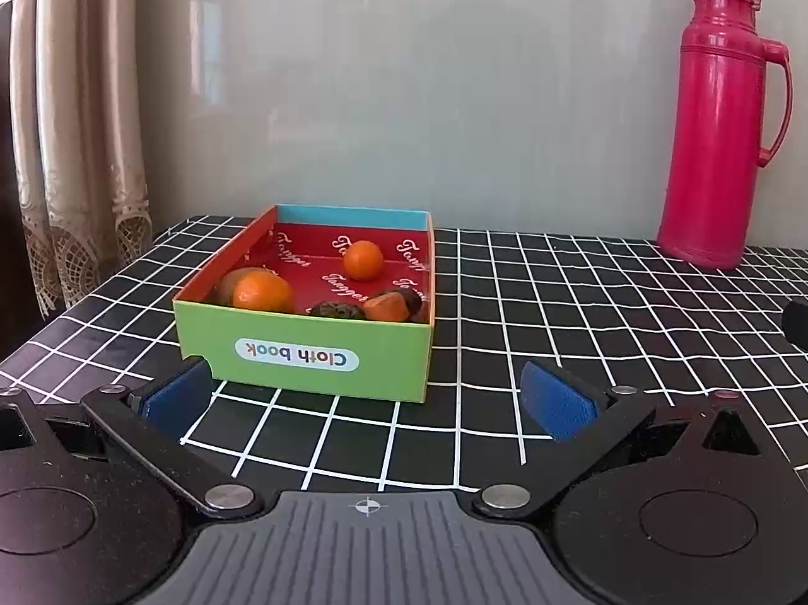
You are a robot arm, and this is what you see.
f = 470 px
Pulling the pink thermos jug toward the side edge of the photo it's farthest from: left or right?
left

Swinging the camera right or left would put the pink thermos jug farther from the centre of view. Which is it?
left

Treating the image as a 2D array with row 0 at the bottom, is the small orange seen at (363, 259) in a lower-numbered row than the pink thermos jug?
yes

